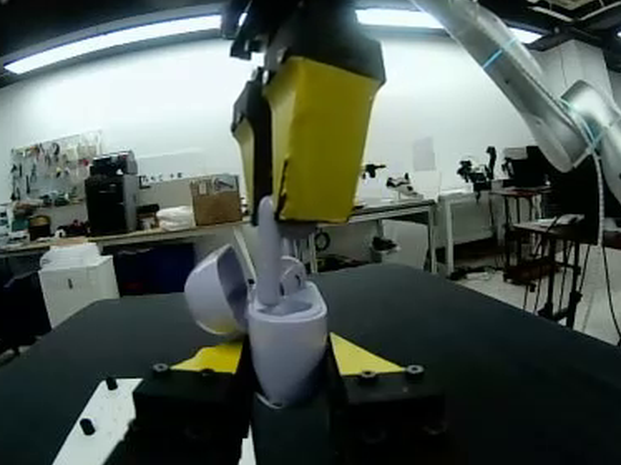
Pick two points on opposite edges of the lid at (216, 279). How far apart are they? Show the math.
Physical span ≈ 2.7 cm
Endpoints: (216, 249), (216, 334)
Apparent span = 334 − 249 = 85 px
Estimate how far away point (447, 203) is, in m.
2.80
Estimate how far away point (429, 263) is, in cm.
270.8
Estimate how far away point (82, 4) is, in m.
2.49
